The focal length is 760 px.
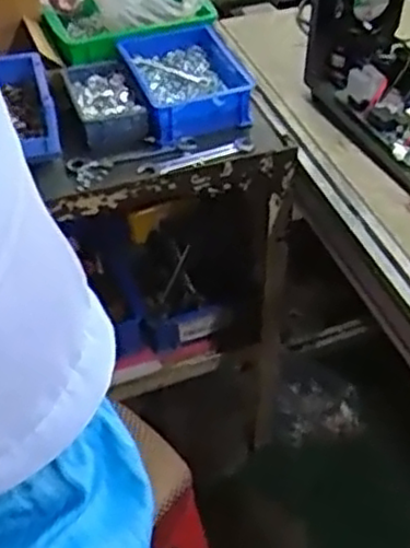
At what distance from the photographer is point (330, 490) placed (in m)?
1.59

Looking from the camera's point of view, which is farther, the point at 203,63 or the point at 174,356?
the point at 174,356

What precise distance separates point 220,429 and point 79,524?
135.0cm

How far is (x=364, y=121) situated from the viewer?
105.7 centimetres

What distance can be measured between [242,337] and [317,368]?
0.33m

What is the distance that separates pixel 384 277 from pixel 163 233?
65.1 cm

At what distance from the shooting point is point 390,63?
1074mm

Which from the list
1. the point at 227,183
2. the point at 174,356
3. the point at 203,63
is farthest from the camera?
the point at 174,356

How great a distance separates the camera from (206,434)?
1659 mm

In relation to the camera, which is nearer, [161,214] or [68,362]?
[68,362]

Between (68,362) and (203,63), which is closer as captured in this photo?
(68,362)

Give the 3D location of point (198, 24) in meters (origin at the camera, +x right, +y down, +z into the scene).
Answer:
(-0.010, -0.389, 1.183)

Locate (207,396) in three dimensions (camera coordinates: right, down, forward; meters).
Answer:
(0.005, 0.262, 1.626)

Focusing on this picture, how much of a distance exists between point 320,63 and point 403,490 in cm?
88.5

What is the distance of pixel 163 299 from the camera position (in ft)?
4.39

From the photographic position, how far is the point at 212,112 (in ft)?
3.62

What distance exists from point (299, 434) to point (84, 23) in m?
0.91

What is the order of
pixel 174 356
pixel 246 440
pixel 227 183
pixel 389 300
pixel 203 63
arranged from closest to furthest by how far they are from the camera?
pixel 389 300, pixel 227 183, pixel 203 63, pixel 174 356, pixel 246 440

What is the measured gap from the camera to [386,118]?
103.4 cm

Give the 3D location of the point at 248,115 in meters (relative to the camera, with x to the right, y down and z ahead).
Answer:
(0.063, -0.228, 1.087)

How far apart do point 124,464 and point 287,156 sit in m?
0.80

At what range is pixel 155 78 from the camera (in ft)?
3.83

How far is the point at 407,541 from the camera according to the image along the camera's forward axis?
1.54 metres
